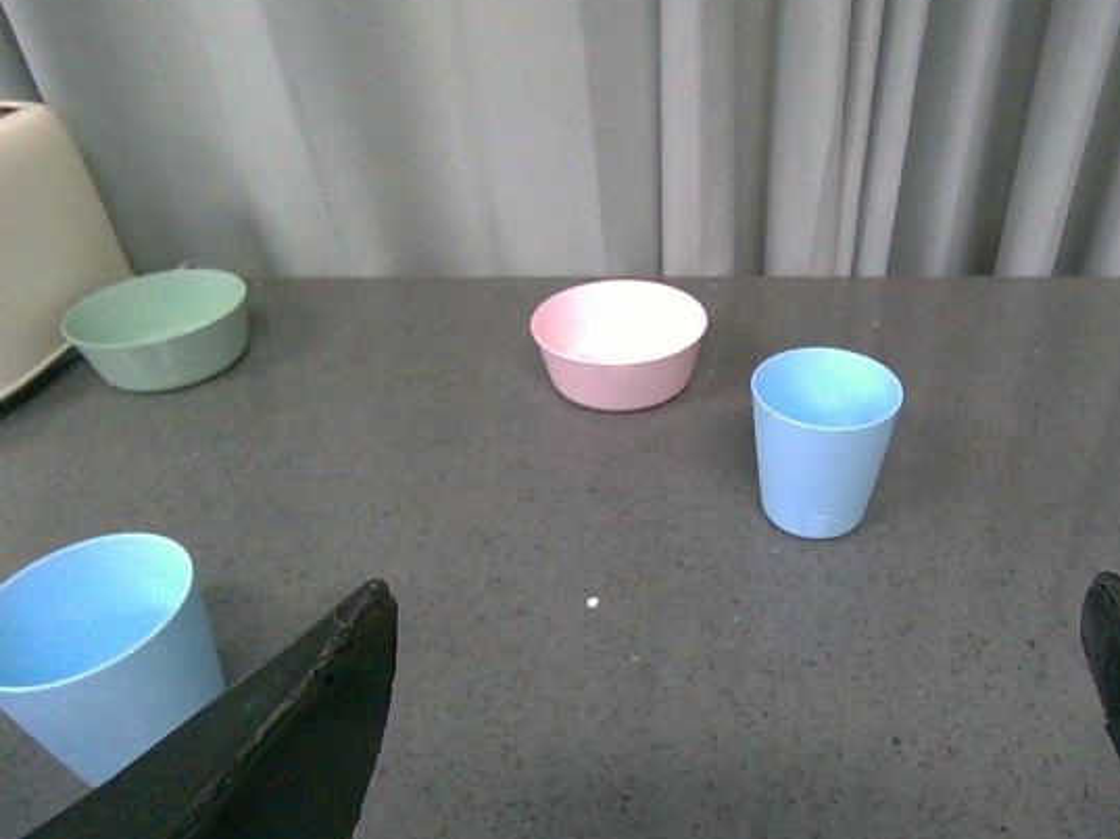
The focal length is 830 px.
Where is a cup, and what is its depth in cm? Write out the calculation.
Position in the image: (826, 403)
Opposite edges: (826, 347), (826, 537)
Apparent size = 537 − 347 = 190 px
Actual size ≈ 10.6 cm
Depth = focal length × actual size / apparent size = 830 × 10.6 / 190 = 46.3 cm
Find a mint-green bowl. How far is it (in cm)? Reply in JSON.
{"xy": [169, 341], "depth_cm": 57.8}
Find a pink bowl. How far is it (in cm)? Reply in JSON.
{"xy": [618, 341], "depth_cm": 63.9}
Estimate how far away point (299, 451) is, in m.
0.53
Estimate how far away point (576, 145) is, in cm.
69.4
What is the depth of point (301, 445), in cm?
53.7
